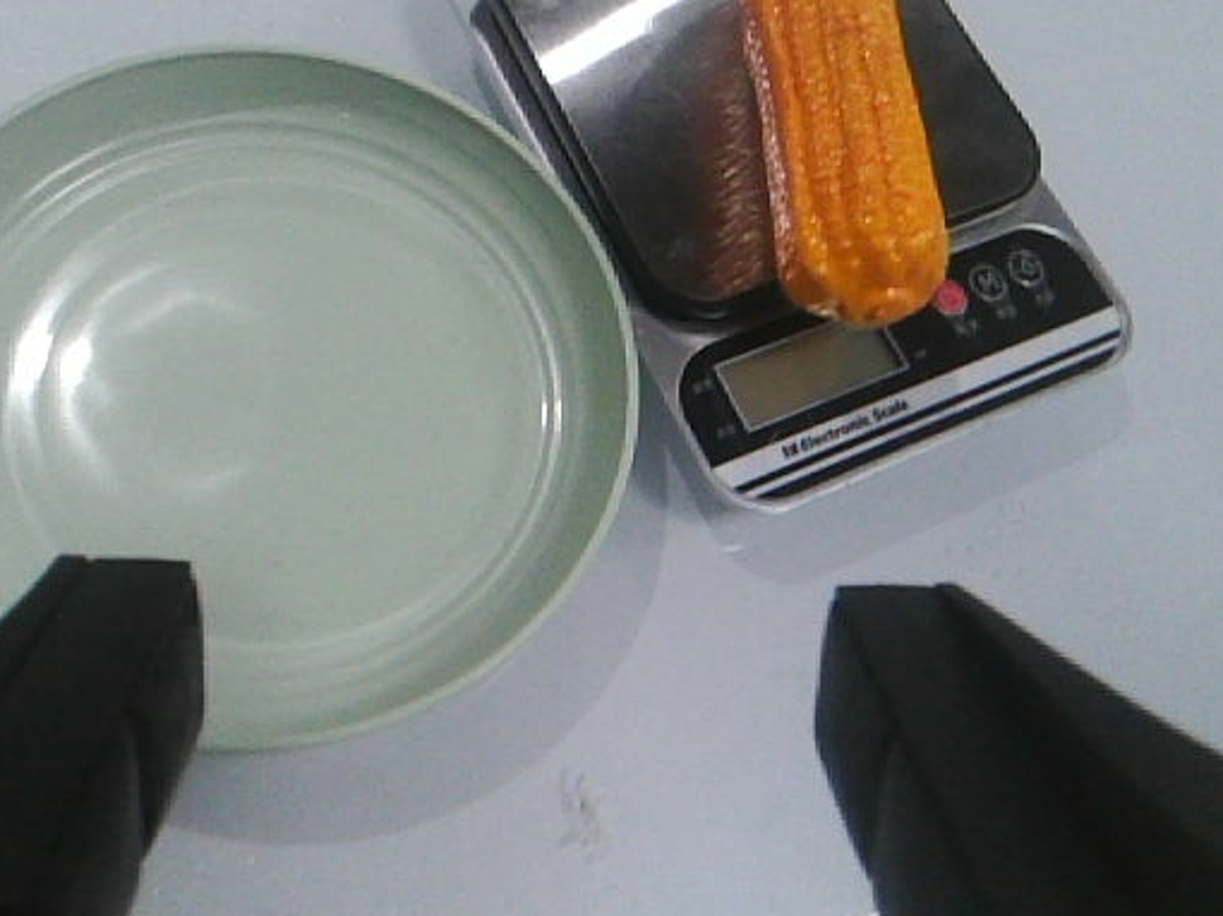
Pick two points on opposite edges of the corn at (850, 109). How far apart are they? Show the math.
Real size: about 4.0 cm
Opposite edges: (763, 123), (917, 100)
Size in pixels = sqrt((917 - 763)^2 + (123 - 100)^2) = 156 px
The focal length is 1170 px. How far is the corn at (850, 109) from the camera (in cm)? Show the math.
Distance = focal length * real size / size in pixels = 1170 * 4.0 / 156 = 30.0 cm
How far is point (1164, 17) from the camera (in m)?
0.437
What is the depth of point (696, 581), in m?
0.327
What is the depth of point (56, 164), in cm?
32.7
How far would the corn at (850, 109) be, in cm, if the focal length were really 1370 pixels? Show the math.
Distance = focal length * real size / size in pixels = 1370 * 4.0 / 156 = 35.1 cm
